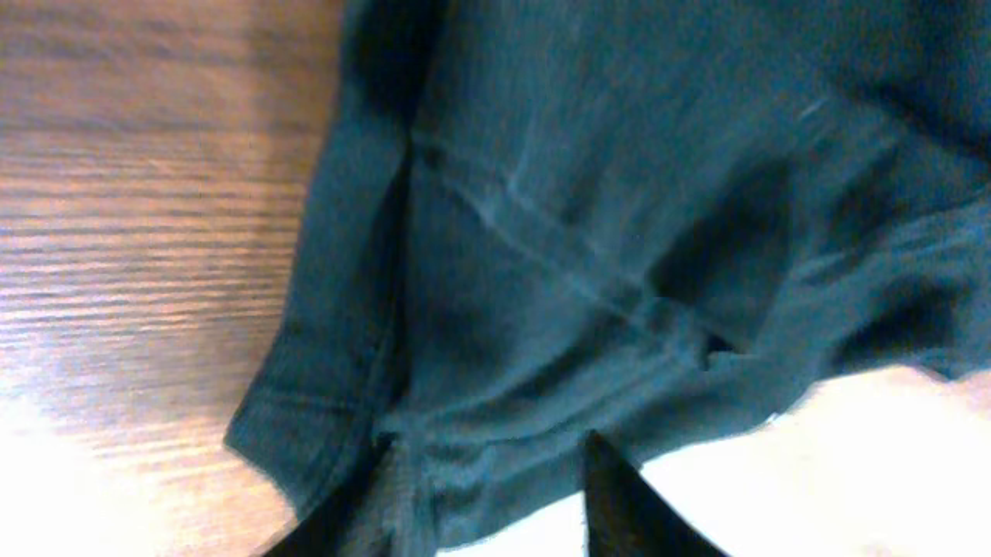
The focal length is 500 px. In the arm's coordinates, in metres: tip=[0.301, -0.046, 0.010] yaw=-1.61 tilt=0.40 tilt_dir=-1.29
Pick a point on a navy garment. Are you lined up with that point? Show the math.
Navy garment: pixel (644, 223)
Where the gripper would land: (457, 397)
Gap right in the picture: about 0.050 m
Gap up in the picture: about 0.036 m
Picture right, in the arm's axes = (cos(yaw), sin(yaw)) = (cos(-1.61), sin(-1.61)) = (-0.039, -0.999)
Picture up, in the arm's axes = (-sin(yaw), cos(yaw)) = (0.999, -0.039)
Move = gap right * picture right + gap up * picture up = 0.050 * (-0.039, -0.999) + 0.036 * (0.999, -0.039) = (0.034, -0.051) m
Goal = tip + move = (0.301, -0.046) + (0.034, -0.051) = (0.335, -0.097) m
Distance to move = sqrt(0.034^2 + (-0.051)^2) = 0.061 m
Lined up (within 0.02 m)? 0.061 >= 0.02, so no
